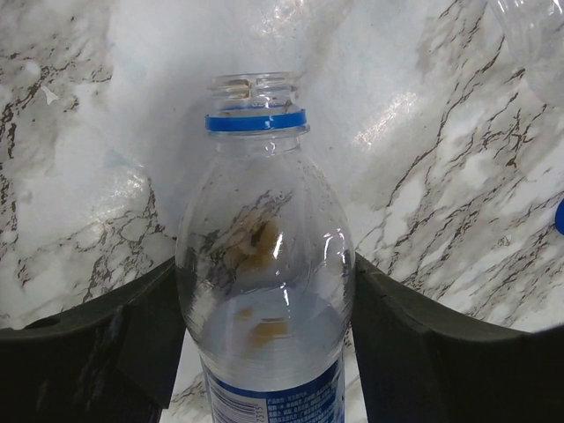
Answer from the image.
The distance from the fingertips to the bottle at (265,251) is 41 mm.
